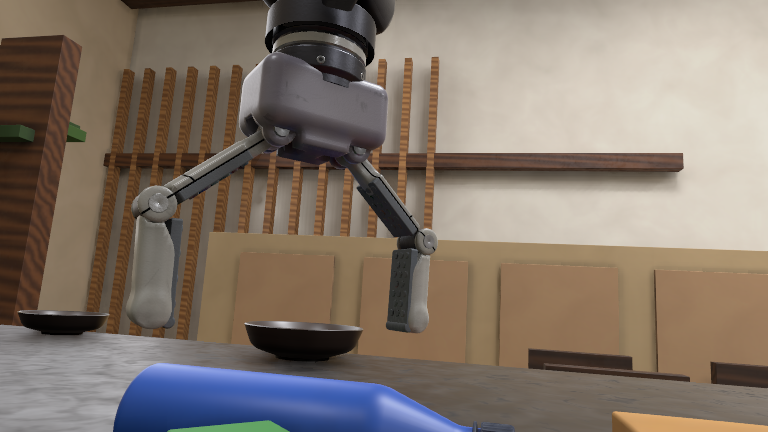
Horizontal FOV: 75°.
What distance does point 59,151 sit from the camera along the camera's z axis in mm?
1651

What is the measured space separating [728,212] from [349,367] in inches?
126.55

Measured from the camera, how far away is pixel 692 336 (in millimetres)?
2101

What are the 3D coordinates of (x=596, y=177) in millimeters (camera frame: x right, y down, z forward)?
(1387, -251, 3275)

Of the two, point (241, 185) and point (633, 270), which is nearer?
point (633, 270)

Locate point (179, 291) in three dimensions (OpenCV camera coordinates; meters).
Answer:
(-1.514, 0.559, 3.716)

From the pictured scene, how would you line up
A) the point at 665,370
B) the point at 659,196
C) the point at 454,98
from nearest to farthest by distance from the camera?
the point at 665,370 → the point at 659,196 → the point at 454,98

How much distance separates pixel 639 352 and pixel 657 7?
2467 millimetres

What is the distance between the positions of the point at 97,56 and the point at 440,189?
278.8 cm

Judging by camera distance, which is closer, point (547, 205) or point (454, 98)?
point (547, 205)

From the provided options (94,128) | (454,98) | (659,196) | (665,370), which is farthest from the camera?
(94,128)

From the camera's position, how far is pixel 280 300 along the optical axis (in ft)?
8.144

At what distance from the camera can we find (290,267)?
2.502m

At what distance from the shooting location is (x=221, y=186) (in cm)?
366.6

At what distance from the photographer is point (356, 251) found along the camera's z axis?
247.1cm

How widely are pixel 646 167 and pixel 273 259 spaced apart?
91.31 inches

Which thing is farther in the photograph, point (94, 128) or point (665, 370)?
point (94, 128)

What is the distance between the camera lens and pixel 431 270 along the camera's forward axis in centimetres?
236.2

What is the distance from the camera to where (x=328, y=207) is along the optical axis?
11.819 ft

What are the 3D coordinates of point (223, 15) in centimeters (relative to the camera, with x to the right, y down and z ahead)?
(-130.1, -162.5, 406.8)

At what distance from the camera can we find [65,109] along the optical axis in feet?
5.480

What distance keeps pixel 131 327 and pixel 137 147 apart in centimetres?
135.7

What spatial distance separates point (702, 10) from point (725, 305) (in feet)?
7.339
